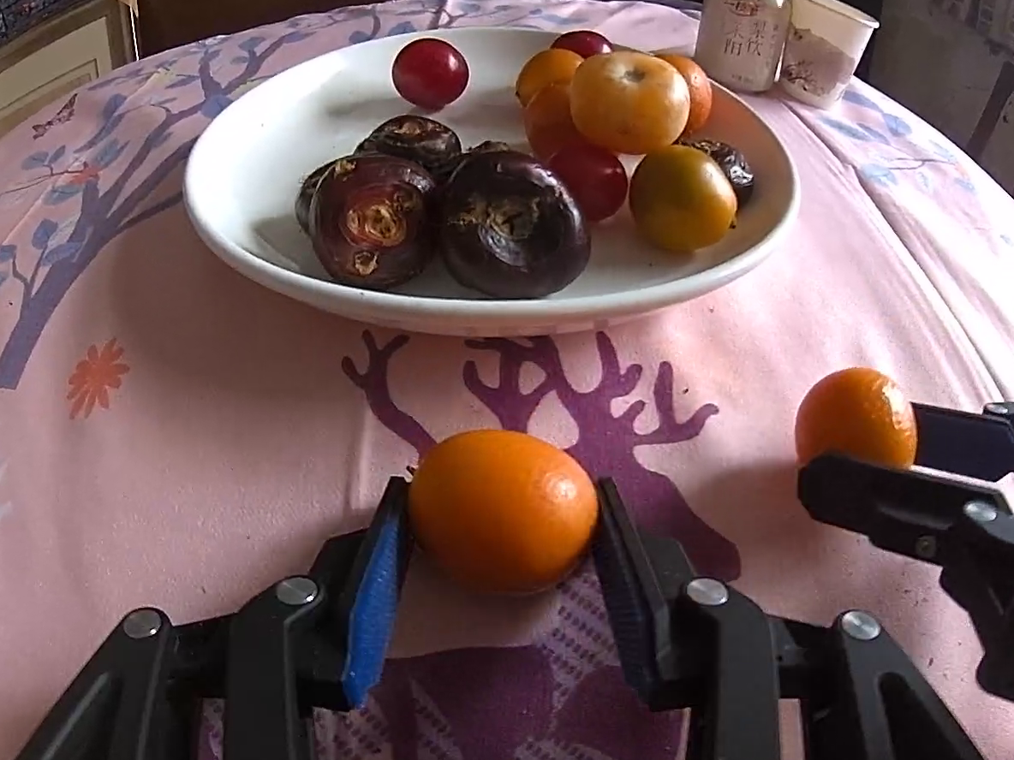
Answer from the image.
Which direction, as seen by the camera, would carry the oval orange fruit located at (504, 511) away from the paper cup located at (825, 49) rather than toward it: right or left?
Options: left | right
left
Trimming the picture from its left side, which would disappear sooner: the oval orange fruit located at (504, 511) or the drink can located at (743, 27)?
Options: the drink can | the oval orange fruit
the oval orange fruit
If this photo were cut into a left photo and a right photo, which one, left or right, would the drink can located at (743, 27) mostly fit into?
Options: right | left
right
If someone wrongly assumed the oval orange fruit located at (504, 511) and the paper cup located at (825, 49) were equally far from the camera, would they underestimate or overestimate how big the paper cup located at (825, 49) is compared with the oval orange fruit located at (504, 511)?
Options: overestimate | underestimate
underestimate
